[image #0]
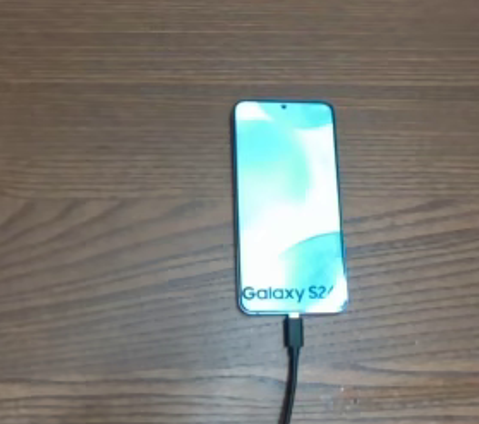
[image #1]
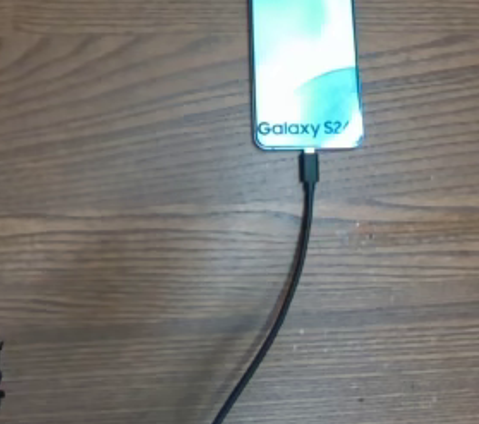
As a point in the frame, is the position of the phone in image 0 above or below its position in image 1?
below
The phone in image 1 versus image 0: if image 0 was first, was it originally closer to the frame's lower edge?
yes
